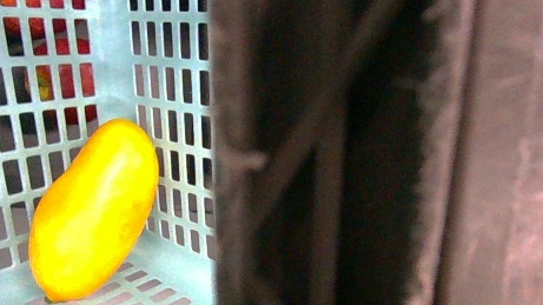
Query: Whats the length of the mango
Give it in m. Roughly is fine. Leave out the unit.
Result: 0.11
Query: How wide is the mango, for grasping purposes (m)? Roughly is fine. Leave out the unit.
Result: 0.06
